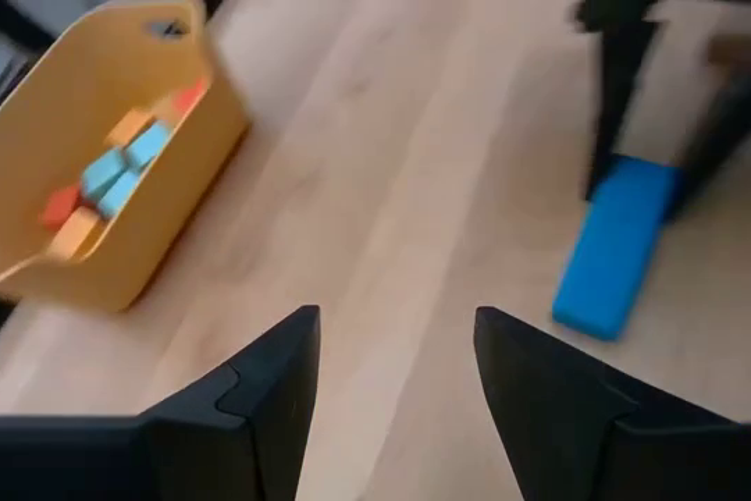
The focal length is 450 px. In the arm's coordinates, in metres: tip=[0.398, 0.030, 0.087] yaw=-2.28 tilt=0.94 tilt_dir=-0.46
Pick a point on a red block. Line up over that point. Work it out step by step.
Red block: pixel (66, 199)
Where the gripper would land: (456, 415)
Gap right in the image ≈ -0.245 m
Gap up in the image ≈ 0.155 m
Image right, in the arm's axes = (cos(yaw), sin(yaw)) = (cos(-2.28), sin(-2.28)) = (-0.651, -0.759)
Image up, in the arm's axes = (-sin(yaw), cos(yaw)) = (0.759, -0.651)
Move = gap right * image right + gap up * image up = -0.245 * (-0.651, -0.759) + 0.155 * (0.759, -0.651) = (0.277, 0.085) m
Target = tip + move = (0.398, 0.030) + (0.277, 0.085) = (0.675, 0.115) m
Distance to move = sqrt(0.277^2 + 0.085^2) = 0.290 m
Lined up to begin with (within 0.02 m)? 0.290 >= 0.02, so no
